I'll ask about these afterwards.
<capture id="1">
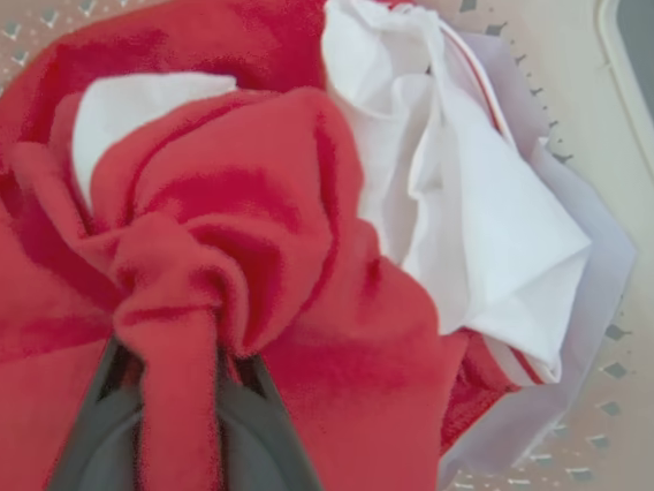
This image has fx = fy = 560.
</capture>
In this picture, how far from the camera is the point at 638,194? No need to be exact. 197 millimetres from the camera.
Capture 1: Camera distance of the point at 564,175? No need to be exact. I'd say 212 millimetres.
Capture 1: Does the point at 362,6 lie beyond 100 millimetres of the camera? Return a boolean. True
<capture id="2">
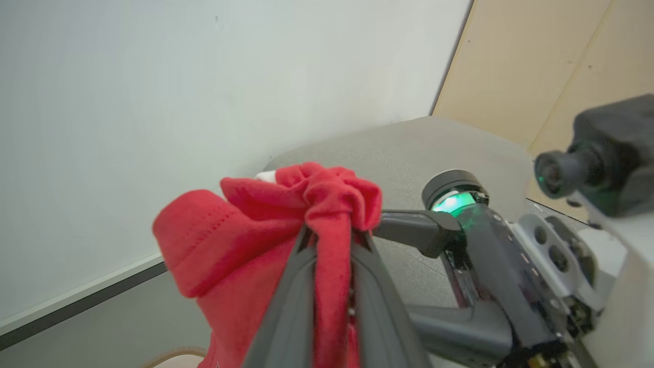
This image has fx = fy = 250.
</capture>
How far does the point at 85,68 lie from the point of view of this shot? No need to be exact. Depth: 374 millimetres.
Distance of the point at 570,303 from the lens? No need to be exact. About 99 millimetres.
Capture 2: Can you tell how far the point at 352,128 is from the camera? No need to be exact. The camera is 1061 millimetres from the point at 352,128.
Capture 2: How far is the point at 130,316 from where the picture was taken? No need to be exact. I'd say 565 millimetres.
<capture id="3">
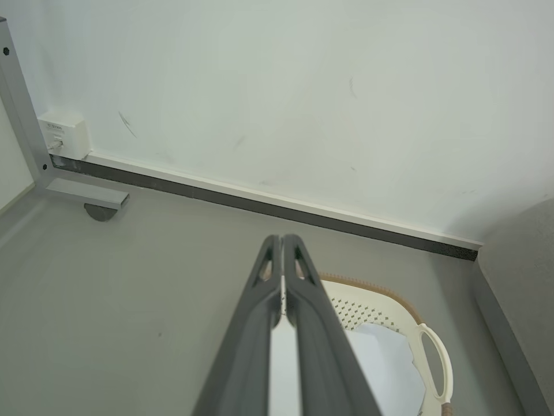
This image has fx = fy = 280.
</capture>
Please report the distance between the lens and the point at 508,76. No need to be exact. That's 526 millimetres.
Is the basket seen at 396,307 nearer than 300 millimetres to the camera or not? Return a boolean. False
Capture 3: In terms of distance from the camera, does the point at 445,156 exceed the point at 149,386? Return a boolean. True
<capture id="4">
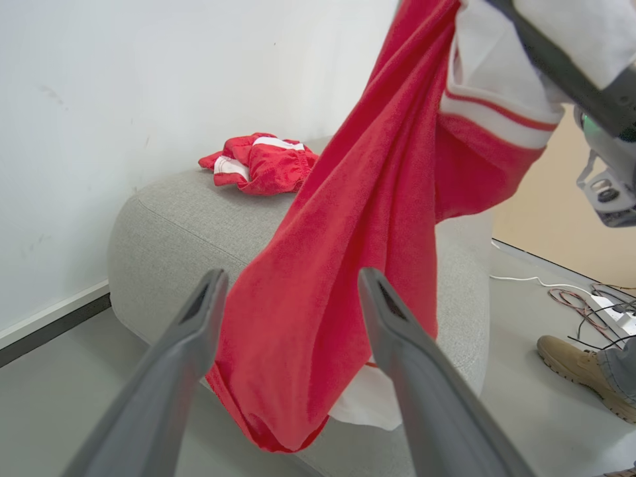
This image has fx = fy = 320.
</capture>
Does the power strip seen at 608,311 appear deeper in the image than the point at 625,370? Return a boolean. True
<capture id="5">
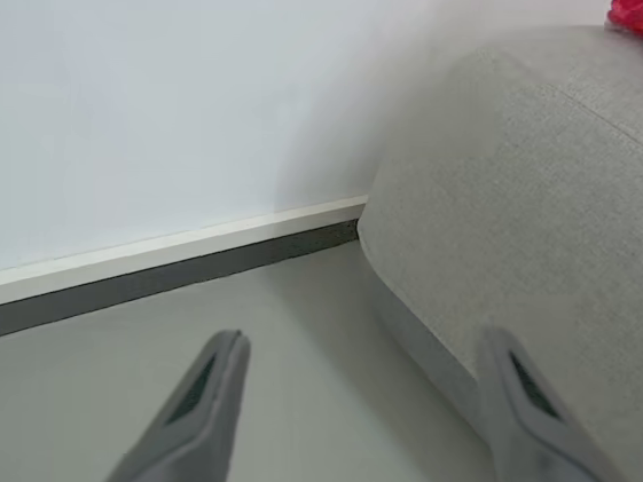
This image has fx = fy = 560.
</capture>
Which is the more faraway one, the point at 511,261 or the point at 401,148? the point at 401,148
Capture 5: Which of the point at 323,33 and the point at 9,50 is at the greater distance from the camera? The point at 323,33 is further away.
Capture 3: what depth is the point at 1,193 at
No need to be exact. Estimated at 501 millimetres.
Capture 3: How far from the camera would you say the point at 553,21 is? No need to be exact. Somewhere near 464 millimetres.
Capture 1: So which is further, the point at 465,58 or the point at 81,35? I think the point at 465,58.
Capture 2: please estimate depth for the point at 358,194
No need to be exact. Somewhere near 94 millimetres.
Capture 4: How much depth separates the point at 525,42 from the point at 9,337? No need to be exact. By about 328 millimetres.
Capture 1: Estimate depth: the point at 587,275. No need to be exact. Looks like 215 millimetres.
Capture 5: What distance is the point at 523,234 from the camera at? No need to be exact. Roughly 401 millimetres.
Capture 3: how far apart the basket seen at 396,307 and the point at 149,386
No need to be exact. Just about 423 millimetres.
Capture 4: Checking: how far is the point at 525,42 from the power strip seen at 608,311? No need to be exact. It comes to 1447 millimetres.
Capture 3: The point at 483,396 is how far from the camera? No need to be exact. Roughly 520 millimetres.
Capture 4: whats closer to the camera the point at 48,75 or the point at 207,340 the point at 207,340
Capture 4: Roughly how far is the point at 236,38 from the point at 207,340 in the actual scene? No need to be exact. Estimated: 772 millimetres.
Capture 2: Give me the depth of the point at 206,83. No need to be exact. Roughly 529 millimetres.
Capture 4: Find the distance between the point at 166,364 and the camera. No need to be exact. 68 millimetres from the camera.
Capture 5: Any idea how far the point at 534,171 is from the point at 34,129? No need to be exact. That's roughly 354 millimetres.
